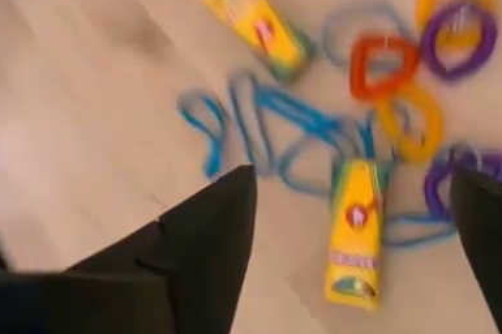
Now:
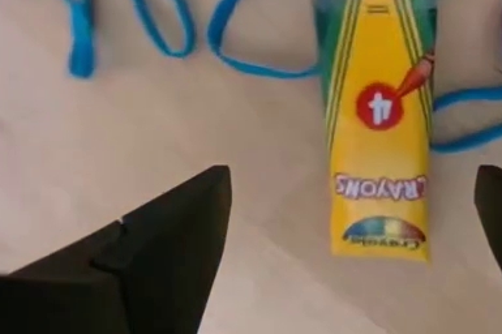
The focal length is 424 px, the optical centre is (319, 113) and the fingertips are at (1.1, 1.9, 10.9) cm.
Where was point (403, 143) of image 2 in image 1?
[367, 237]
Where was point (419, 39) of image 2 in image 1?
[378, 186]
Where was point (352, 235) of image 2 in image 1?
[336, 287]
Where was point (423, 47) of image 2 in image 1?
[378, 189]
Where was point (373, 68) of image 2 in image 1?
[356, 195]
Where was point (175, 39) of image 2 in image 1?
[262, 167]
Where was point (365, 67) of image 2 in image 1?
[352, 194]
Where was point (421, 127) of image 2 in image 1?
[377, 230]
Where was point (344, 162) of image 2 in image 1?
[337, 243]
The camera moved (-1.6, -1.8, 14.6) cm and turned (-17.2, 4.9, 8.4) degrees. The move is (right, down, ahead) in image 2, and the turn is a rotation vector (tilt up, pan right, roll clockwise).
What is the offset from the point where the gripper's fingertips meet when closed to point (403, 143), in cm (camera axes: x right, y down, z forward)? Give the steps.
Match in image 1: (367, 237)
Lens distortion: small
Without the rotation = (367, 237) rotated by (17.2, -4.9, -8.4) degrees = (337, 101)
Parallax in x = 337 - 403 = -66 px
Pixels from centre = 337 - 319 = 18 px
Depth = (focal length * move right - pixels from centre * move ahead) / parallax = (424 * (-1.6) - 18 * 14.6) / (-66) = (-678.4 - 262.8) / (-66) = -941.2 / (-66) = 14.3 cm
Right of the camera = (x - centre x) * depth / focal length = (403 - 319) * 14.3 / 424 = 2.8 cm
Down from the camera = (y - centre y) * depth / focal length = (143 - 113) * 14.3 / 424 = 1.0 cm
Offset = (right, down, depth) - fingertips = (2.8, 1.0, 14.3) - (1.1, 1.9, 10.9) = (1.7, -0.9, 3.4) cm
Would the fingertips close on that exact spot? no
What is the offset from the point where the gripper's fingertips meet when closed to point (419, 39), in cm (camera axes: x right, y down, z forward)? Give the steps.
Match in image 1: (378, 186)
Lens distortion: small
Without the rotation = (378, 186) rotated by (17.2, -4.9, -8.4) degrees = (342, 51)
Parallax in x = 342 - 419 = -77 px
Pixels from centre = 342 - 319 = 23 px
Depth = (focal length * move right - pixels from centre * move ahead) / parallax = (424 * (-1.6) - 23 * 14.6) / (-77) = (-678.4 - 335.8) / (-77) = -1014.2 / (-77) = 13.2 cm
Right of the camera = (x - centre x) * depth / focal length = (419 - 319) * 13.2 / 424 = 3.1 cm
Down from the camera = (y - centre y) * depth / focal length = (39 - 113) * 13.2 / 424 = -2.3 cm
Offset = (right, down, depth) - fingertips = (3.1, -2.3, 13.2) - (1.1, 1.9, 10.9) = (2.0, -4.2, 2.3) cm
Would the fingertips close on that exact spot? no
